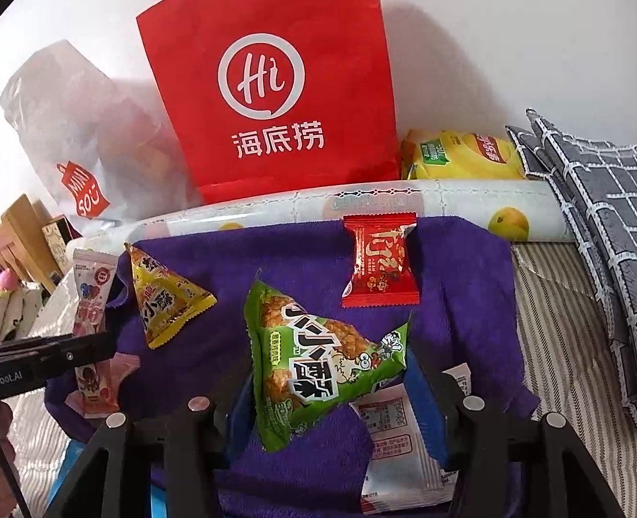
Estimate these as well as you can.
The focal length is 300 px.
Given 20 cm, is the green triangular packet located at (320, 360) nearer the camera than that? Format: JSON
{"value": true}

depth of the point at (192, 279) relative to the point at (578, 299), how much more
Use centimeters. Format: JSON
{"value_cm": 9.5}

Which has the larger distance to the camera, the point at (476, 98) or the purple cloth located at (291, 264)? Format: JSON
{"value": "point at (476, 98)"}

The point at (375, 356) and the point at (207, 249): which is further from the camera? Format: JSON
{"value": "point at (207, 249)"}

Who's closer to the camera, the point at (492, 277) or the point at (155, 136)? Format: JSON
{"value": "point at (492, 277)"}

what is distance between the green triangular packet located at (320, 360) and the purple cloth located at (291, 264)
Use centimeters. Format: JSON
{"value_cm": 15.3}

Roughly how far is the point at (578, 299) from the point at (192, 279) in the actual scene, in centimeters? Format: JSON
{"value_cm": 34.5}

